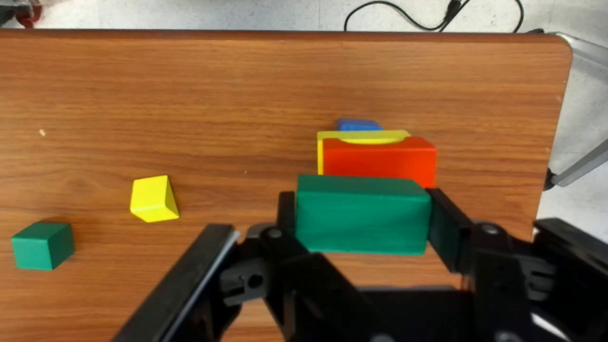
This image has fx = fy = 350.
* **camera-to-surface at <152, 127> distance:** 278 millimetres.
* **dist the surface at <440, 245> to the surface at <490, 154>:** 161 millimetres.
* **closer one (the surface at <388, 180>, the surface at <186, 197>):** The surface at <388, 180>.
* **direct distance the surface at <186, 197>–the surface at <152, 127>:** 63 millimetres.
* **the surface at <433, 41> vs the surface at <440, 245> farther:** The surface at <433, 41>.
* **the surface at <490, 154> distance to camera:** 274 millimetres.
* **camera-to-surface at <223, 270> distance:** 105 millimetres.
